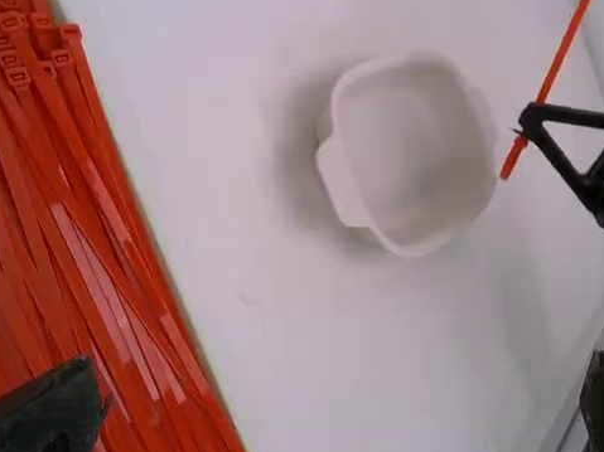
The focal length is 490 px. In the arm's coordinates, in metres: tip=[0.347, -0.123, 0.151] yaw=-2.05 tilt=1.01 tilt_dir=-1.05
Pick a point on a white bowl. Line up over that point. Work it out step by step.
White bowl: at (406, 129)
Going straight down, the gripper lands at: (80, 376)
Gap right in the picture ≈ 0.235 m
Gap up in the picture ≈ 0.207 m
Picture right, in the arm's axes = (cos(yaw), sin(yaw)) = (cos(-2.05), sin(-2.05)) = (-0.461, -0.887)
Picture up, in the arm's axes = (-sin(yaw), cos(yaw)) = (0.887, -0.461)
Move = gap right × picture right + gap up × picture up = 0.235 × (-0.461, -0.887) + 0.207 × (0.887, -0.461) = (0.075, -0.304) m
Goal = tip + move = (0.347, -0.123) + (0.075, -0.304) = (0.422, -0.427) m
Length of the move = √(0.075² + (-0.304)²) = 0.313 m
Lined up already (within 0.02 m)? 0.313 ≥ 0.02, so no
